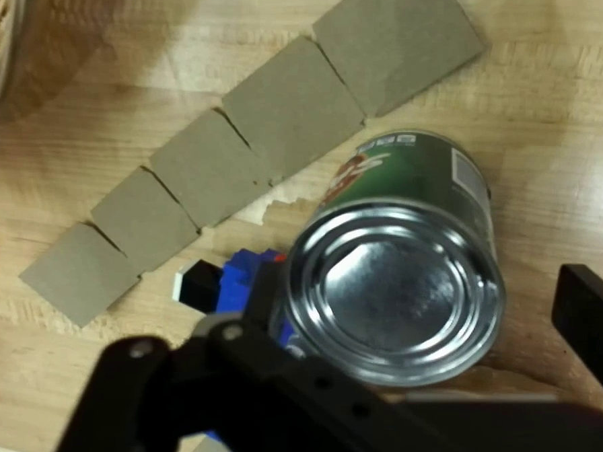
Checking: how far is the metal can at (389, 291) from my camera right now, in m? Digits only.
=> 0.145
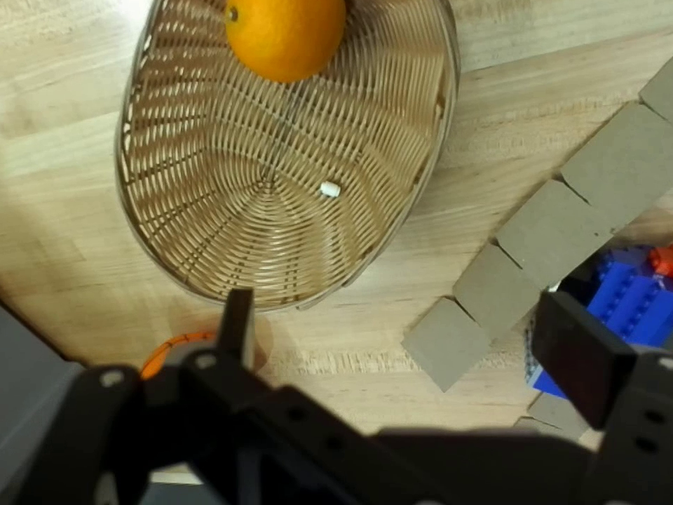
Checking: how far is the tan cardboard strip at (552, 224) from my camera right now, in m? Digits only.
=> 0.295
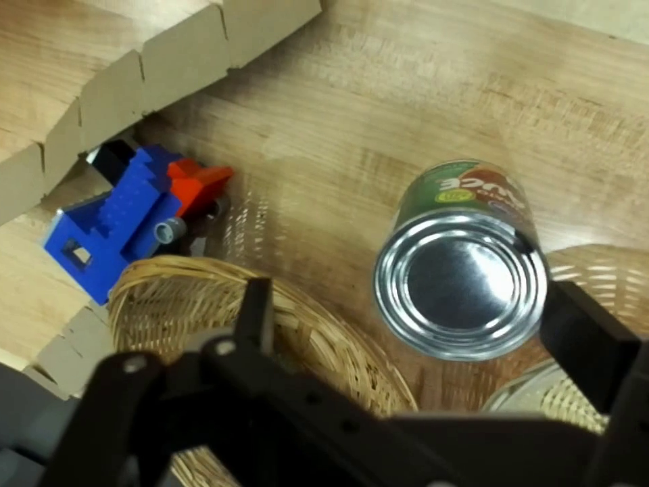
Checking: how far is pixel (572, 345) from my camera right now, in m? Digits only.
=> 0.144
